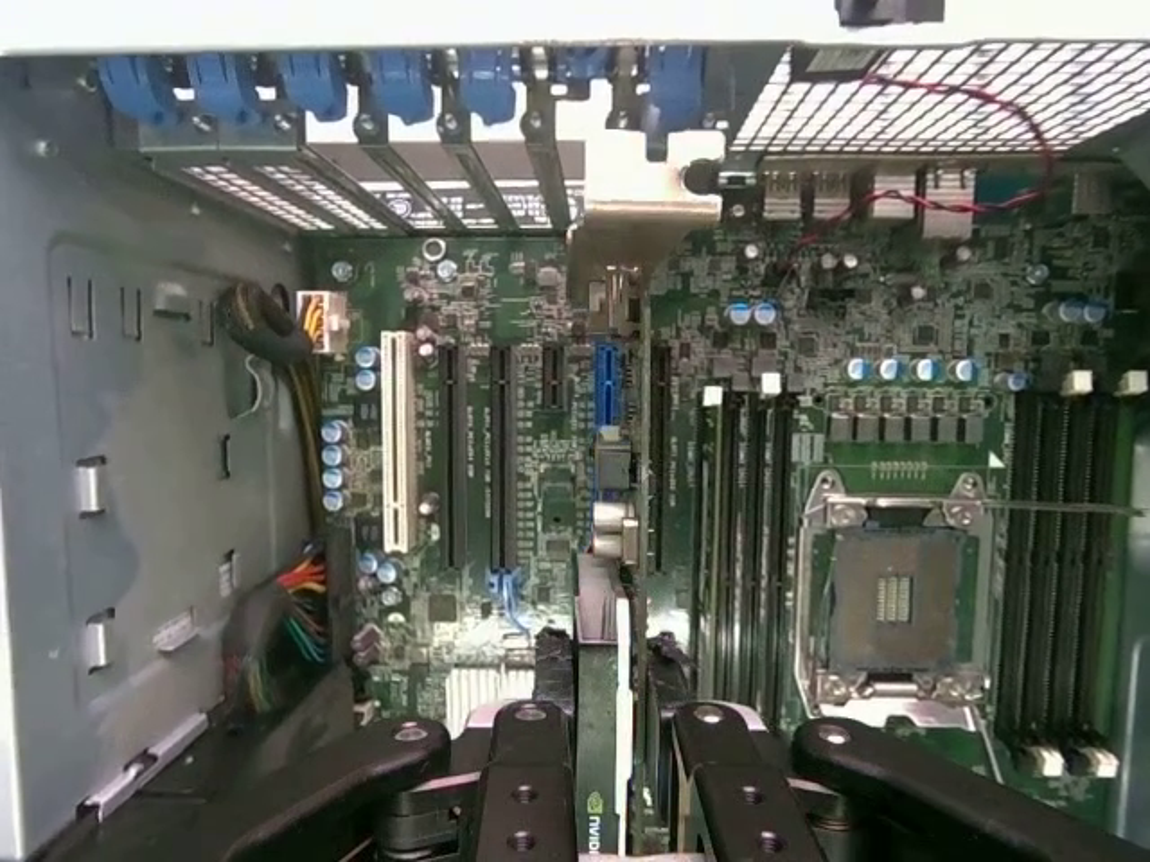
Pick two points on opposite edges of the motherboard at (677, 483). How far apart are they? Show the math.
True size ~ 31.8 cm
Endpoints: (323, 457), (1128, 518)
Size in the image = sqrt((1128 - 323)**2 + (518 - 457)**2) = 807 px
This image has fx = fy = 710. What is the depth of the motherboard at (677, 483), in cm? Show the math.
Depth = focal length * true size / size in the image = 710 * 31.8 / 807 = 28.0 cm
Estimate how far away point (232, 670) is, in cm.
22.4
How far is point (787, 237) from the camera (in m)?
0.27
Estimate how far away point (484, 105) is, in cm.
15.9
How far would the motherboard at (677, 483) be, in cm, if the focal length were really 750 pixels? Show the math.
Depth = focal length * true size / size in the image = 750 * 31.8 / 807 = 29.6 cm
